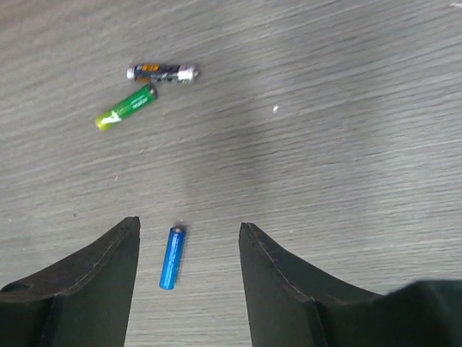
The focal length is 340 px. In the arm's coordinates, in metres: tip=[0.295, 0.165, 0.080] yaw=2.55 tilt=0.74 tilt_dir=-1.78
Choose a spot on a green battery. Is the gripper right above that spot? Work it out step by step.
Green battery: at (146, 94)
Spot straight below the gripper: (224, 198)
Gap right in the image ≈ -0.045 m
Gap up in the image ≈ 0.062 m
Image right, in the arm's axes = (cos(yaw), sin(yaw)) = (cos(2.55), sin(2.55)) = (-0.830, 0.558)
Image up, in the arm's axes = (-sin(yaw), cos(yaw)) = (-0.558, -0.830)
Move = gap right · image right + gap up · image up = -0.045 · (-0.830, 0.558) + 0.062 · (-0.558, -0.830) = (0.003, -0.077) m
Goal = tip + move = (0.295, 0.165) + (0.003, -0.077) = (0.298, 0.088) m
Length of the move = √(0.003² + (-0.077)²) = 0.077 m
Lined up (within 0.02 m)? 0.077 ≥ 0.02, so no
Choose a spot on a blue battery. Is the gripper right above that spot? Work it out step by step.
Blue battery: at (177, 236)
Spot straight below the gripper: (224, 198)
Gap right in the image ≈ -0.029 m
Gap up in the image ≈ -0.025 m
Image right, in the arm's axes = (cos(yaw), sin(yaw)) = (cos(2.55), sin(2.55)) = (-0.830, 0.558)
Image up, in the arm's axes = (-sin(yaw), cos(yaw)) = (-0.558, -0.830)
Move = gap right · image right + gap up · image up = -0.029 · (-0.830, 0.558) + (-0.025) · (-0.558, -0.830) = (0.038, 0.005) m
Goal = tip + move = (0.295, 0.165) + (0.038, 0.005) = (0.333, 0.170) m
Length of the move = √(0.038² + 0.005²) = 0.038 m
Lined up (within 0.02 m)? 0.038 ≥ 0.02, so no
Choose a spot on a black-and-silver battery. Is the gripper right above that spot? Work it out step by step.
Black-and-silver battery: at (146, 72)
Spot straight below the gripper: (224, 198)
Gap right in the image ≈ -0.046 m
Gap up in the image ≈ 0.075 m
Image right, in the arm's axes = (cos(yaw), sin(yaw)) = (cos(2.55), sin(2.55)) = (-0.830, 0.558)
Image up, in the arm's axes = (-sin(yaw), cos(yaw)) = (-0.558, -0.830)
Move = gap right · image right + gap up · image up = -0.046 · (-0.830, 0.558) + 0.075 · (-0.558, -0.830) = (-0.004, -0.088) m
Goal = tip + move = (0.295, 0.165) + (-0.004, -0.088) = (0.291, 0.077) m
Length of the move = √((-0.004)² + (-0.088)²) = 0.088 m
Lined up (within 0.02 m)? 0.088 ≥ 0.02, so no
